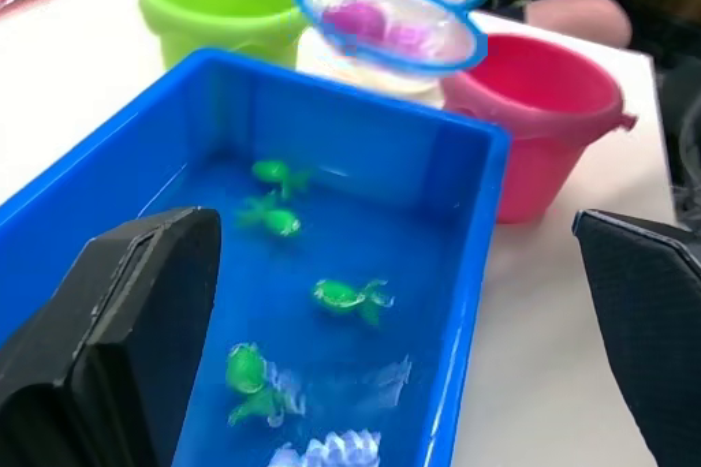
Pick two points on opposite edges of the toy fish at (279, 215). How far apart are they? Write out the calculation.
Actual size ≈ 3.0 cm
Edge pixels: (249, 207), (298, 220)
Size in the image = √((298 - 249)² + (220 - 207)²) = 51 px
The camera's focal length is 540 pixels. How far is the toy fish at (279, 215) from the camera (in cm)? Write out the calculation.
Distance = focal length · actual size / size in the image = 540 · 3.0 / 51 = 31.8 cm
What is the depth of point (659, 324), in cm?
7.2
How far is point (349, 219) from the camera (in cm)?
31.1
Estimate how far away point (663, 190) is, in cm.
40.8
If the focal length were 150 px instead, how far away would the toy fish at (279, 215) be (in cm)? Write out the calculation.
Distance = focal length · actual size / size in the image = 150 · 3.0 / 51 = 8.8 cm
